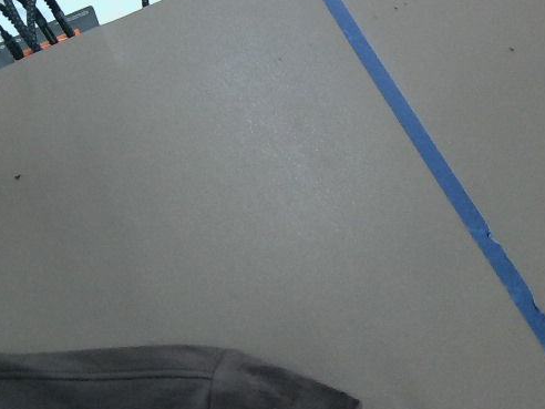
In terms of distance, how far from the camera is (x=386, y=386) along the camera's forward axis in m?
0.240

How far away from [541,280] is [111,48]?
28.0 cm

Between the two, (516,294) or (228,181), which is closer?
(516,294)

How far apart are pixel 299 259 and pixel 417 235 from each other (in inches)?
2.44

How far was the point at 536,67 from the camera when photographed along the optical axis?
0.298 meters

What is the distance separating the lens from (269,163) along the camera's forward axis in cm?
28.7

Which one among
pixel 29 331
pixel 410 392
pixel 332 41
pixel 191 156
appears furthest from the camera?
pixel 332 41

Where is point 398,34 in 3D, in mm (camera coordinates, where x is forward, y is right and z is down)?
(313, 76, -103)

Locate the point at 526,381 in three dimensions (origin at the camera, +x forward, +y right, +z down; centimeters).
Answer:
(23.7, 11.7, 8.2)

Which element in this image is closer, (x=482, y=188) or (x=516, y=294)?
(x=516, y=294)

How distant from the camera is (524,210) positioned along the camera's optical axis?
267 mm

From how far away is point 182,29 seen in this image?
1.070 feet

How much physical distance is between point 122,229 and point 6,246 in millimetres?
65

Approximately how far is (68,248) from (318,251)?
0.135 metres

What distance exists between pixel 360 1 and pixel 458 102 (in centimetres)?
9.1

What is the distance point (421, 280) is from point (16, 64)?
0.914 ft

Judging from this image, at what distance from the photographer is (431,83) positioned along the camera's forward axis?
29.9cm

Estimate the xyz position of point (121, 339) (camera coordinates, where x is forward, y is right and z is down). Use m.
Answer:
(0.256, -0.076, 0.068)

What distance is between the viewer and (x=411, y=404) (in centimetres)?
23.7

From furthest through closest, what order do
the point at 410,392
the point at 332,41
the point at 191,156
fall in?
the point at 332,41
the point at 191,156
the point at 410,392

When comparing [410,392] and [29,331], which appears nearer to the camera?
[410,392]

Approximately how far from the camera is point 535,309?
24.8cm

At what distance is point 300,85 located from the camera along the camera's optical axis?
0.305 meters
